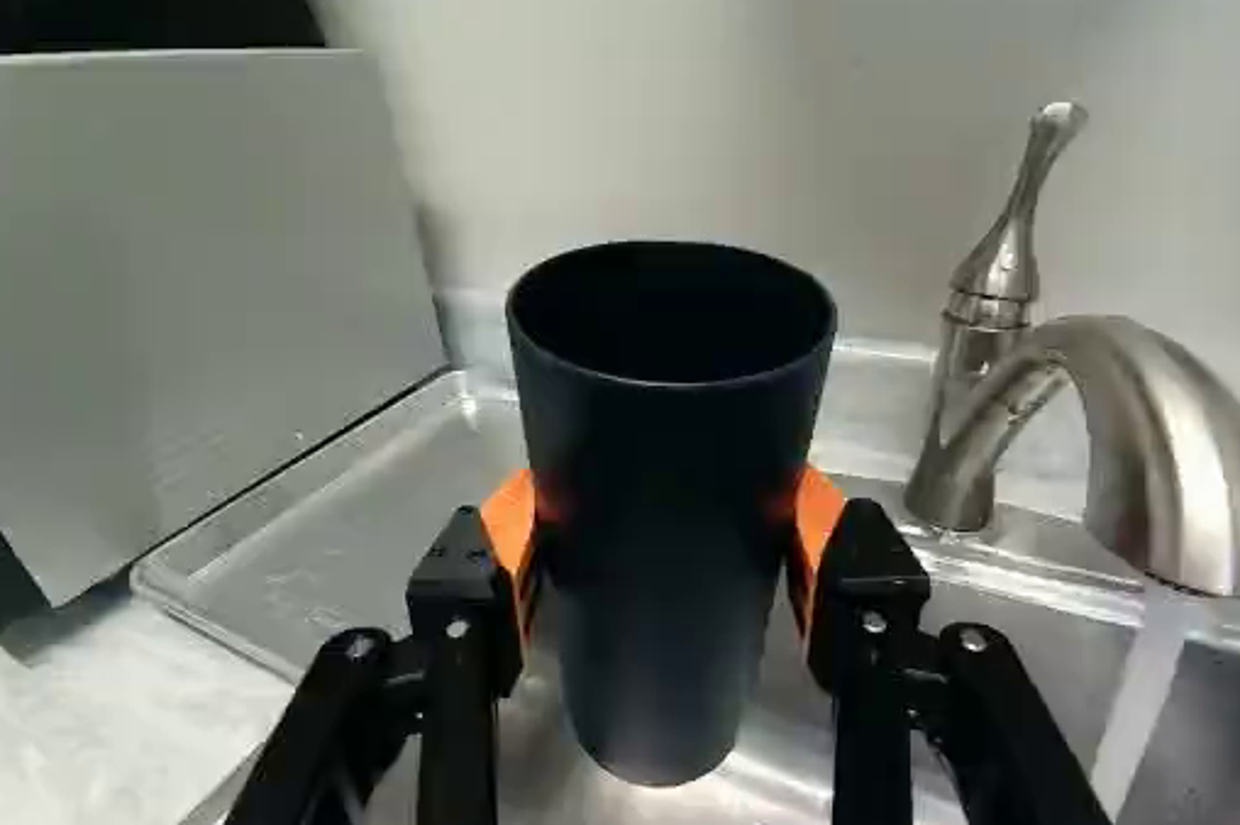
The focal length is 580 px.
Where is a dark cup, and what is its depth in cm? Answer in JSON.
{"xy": [667, 357], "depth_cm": 18.6}
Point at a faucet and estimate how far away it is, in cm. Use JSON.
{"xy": [1192, 504], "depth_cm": 15.6}
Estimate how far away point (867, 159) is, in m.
0.428
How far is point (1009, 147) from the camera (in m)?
0.390
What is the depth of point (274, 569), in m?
0.394
